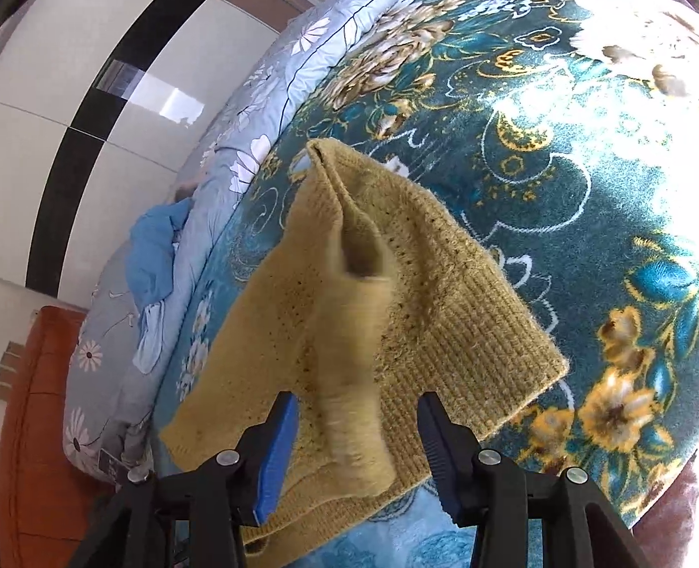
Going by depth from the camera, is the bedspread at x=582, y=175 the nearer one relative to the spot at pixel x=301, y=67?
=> Yes
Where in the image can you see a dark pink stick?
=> There isn't a dark pink stick in this view.
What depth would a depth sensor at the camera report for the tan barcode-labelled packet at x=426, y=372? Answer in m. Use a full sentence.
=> I can't answer that: there isn't a tan barcode-labelled packet in the photo.
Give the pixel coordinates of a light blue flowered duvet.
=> x=236, y=165
